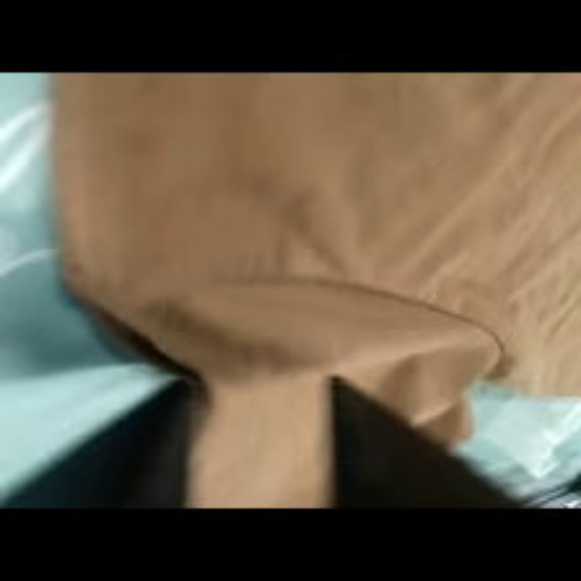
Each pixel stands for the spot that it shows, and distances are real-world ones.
How far off is point (379, 141) from point (47, 234)?
3.4 in.
Could you figure out which of point (379, 141) and point (16, 296) is farther away?
Point (379, 141).
How far back from the lens is point (312, 107)?
5.6 in.
Nearer to camera: point (390, 136), or point (133, 149)?
Point (133, 149).
2.2 in — is point (105, 120) closer than that to the camera? Write 1 for yes and 0 for no.
0
Depth estimate for point (47, 234), please.
4.9 in.
